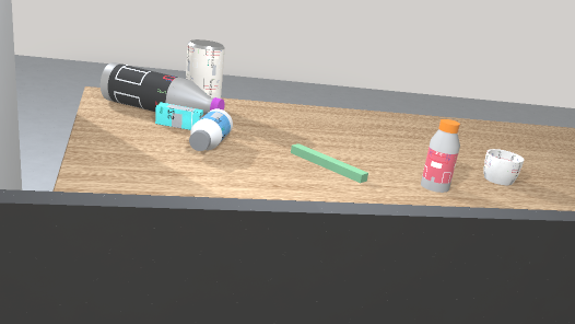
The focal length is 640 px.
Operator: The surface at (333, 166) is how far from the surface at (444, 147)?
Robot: 0.173 m
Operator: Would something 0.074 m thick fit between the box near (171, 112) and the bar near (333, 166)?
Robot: Yes
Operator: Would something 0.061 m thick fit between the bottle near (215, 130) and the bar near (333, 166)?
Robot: Yes
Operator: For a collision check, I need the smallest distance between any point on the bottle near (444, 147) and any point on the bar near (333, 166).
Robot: 0.089 m
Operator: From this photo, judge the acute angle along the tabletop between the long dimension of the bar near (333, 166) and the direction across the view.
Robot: 43 degrees
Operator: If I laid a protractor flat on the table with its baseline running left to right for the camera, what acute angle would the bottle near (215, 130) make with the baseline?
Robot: 79 degrees
